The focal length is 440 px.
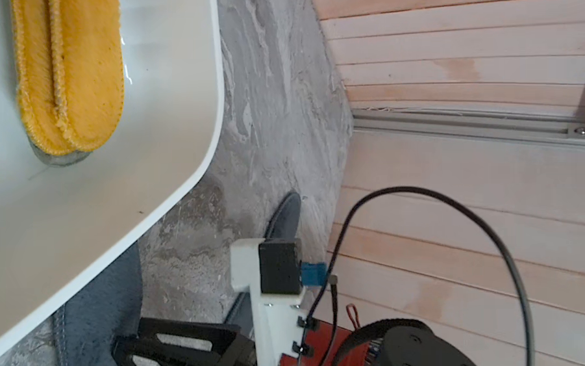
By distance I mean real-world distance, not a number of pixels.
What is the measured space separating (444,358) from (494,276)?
22.47 inches

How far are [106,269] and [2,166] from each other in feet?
0.355

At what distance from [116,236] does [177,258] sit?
0.175 meters

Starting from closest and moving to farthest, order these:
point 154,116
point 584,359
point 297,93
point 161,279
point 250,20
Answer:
1. point 154,116
2. point 161,279
3. point 250,20
4. point 297,93
5. point 584,359

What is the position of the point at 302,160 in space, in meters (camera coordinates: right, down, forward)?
(0.007, -0.031, 0.645)

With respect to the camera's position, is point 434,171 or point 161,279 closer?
point 161,279

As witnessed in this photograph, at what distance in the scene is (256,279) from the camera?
10.69 inches

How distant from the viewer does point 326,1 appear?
2.162 feet

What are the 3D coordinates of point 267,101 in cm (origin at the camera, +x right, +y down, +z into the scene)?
(-3.3, -8.9, 51.1)

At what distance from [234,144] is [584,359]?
0.609 m

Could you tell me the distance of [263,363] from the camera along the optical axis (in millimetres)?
270

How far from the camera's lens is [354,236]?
2.890 ft

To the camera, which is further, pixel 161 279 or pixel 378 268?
pixel 378 268

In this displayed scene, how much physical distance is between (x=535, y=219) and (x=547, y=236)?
28 mm

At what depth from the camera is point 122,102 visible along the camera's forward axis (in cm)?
25.8

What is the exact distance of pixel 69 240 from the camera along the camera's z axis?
7.72 inches

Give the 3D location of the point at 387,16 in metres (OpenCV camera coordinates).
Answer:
(0.129, -0.228, 0.673)

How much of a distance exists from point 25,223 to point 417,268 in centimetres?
73.4

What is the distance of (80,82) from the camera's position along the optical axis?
21.2 centimetres

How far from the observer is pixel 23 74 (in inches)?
7.45

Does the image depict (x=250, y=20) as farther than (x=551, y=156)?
No

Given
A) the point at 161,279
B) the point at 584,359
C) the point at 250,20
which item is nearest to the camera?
the point at 161,279

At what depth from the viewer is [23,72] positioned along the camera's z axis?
0.189 meters
